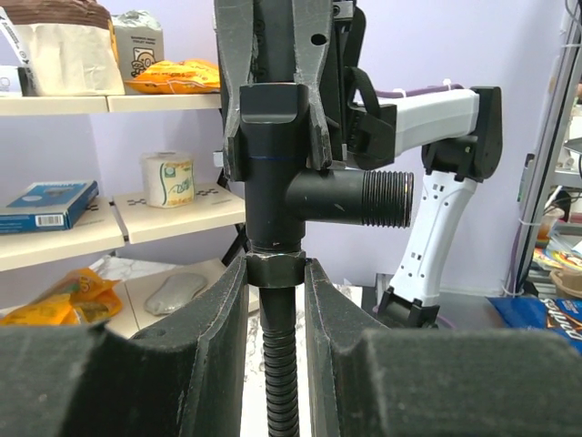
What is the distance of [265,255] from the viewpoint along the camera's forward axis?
5.36 inches

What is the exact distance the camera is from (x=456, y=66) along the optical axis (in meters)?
0.686

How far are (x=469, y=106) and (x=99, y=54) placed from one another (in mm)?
487

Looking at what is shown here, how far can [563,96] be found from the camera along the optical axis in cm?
63.5

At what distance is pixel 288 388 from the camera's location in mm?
149

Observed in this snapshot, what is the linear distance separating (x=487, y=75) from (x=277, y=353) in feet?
2.421

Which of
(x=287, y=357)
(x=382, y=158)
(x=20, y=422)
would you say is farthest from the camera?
(x=382, y=158)

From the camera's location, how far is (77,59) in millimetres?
459

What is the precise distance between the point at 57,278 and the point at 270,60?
83.6 centimetres

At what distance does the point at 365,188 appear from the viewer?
0.121 metres

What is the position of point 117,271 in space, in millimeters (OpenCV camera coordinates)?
(-449, 125, 905)

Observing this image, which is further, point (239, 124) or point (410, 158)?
point (410, 158)

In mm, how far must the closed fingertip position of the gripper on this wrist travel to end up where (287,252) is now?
14

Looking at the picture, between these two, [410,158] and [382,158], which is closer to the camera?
[382,158]

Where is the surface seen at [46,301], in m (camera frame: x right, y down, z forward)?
(-0.422, 0.135, 0.603)

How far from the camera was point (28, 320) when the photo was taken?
58.7cm

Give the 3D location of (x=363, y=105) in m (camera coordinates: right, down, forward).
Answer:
(0.063, -0.107, 0.322)

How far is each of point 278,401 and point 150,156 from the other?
62.2cm

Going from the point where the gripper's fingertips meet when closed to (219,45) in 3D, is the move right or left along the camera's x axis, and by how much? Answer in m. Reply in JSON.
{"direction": "left", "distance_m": 0.030}

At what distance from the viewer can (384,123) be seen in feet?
1.018

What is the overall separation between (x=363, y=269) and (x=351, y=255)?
0.049 meters

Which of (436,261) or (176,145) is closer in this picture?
(436,261)

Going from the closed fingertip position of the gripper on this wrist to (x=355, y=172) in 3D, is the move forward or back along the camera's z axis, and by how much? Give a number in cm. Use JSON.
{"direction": "back", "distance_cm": 2.3}

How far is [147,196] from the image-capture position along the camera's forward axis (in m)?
0.689

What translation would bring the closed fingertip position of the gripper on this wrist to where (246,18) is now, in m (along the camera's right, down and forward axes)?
(-0.017, -0.123, 0.031)

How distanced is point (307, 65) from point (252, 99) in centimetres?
4.9

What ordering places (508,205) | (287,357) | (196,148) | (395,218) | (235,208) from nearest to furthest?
(395,218) < (287,357) < (235,208) < (508,205) < (196,148)
